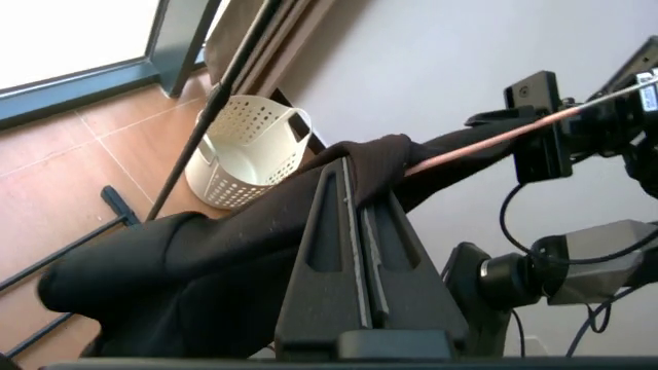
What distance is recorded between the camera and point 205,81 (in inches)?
60.88

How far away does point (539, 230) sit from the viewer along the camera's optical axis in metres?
1.314

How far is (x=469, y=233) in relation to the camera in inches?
58.95

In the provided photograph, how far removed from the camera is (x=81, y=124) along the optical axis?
115.5 centimetres

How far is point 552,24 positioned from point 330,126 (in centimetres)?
93.0

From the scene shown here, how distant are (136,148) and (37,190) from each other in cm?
32.3

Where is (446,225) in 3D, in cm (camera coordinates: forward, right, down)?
(153.9, 55.5, 18.3)

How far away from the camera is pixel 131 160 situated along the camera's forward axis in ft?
3.951

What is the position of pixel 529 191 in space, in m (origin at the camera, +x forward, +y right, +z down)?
(1.258, 0.771, 0.022)

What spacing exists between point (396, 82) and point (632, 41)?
708 mm

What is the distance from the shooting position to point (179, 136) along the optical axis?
1.355m

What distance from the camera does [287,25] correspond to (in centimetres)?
125.0

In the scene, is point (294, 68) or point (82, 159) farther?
point (294, 68)

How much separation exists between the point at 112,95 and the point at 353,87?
3.122ft

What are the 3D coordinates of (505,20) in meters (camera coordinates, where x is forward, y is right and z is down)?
(1.054, 0.570, -0.528)

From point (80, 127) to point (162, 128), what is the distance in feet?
0.886

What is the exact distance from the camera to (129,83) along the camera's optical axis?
1289 millimetres

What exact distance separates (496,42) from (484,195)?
23.22 inches

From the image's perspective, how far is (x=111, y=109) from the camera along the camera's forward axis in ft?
4.066
